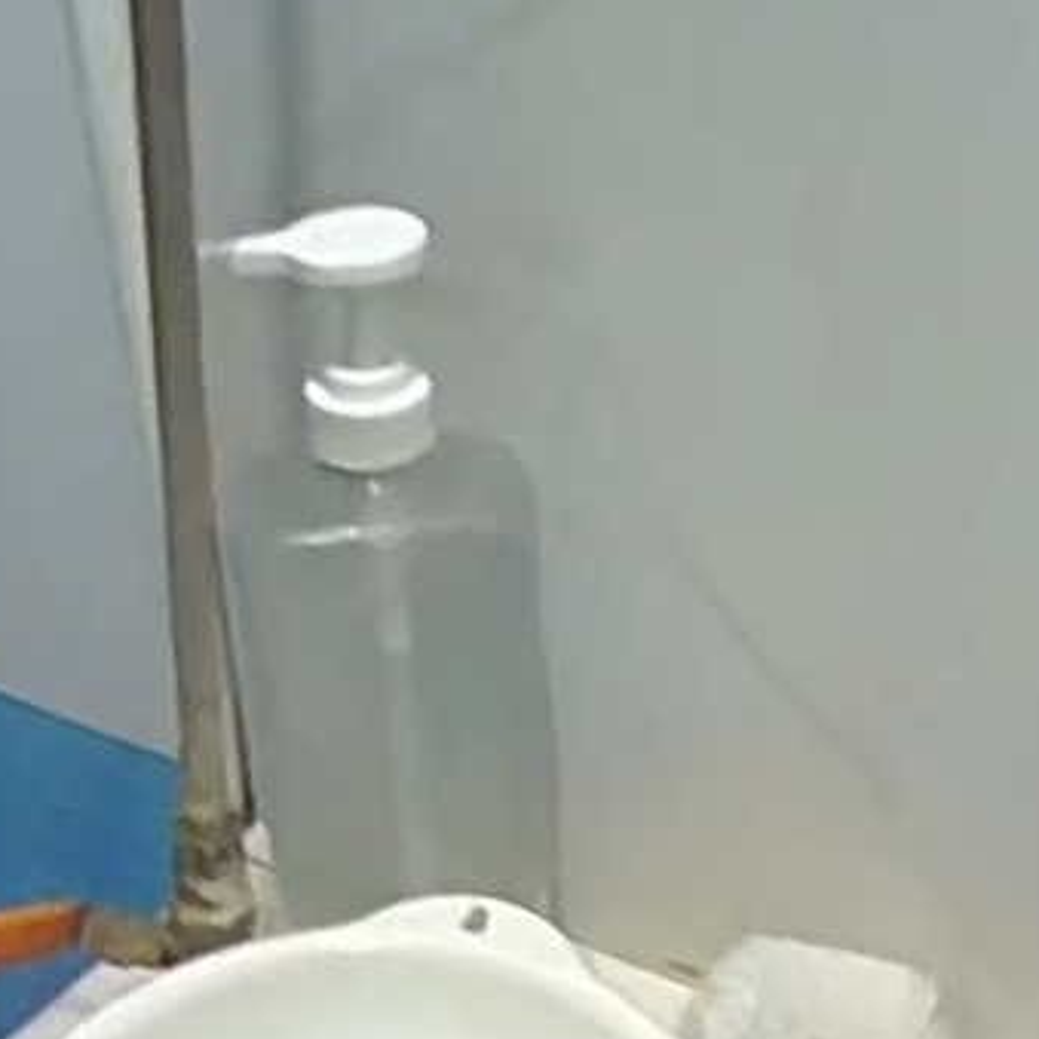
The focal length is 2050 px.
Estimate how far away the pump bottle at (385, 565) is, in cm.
61.1
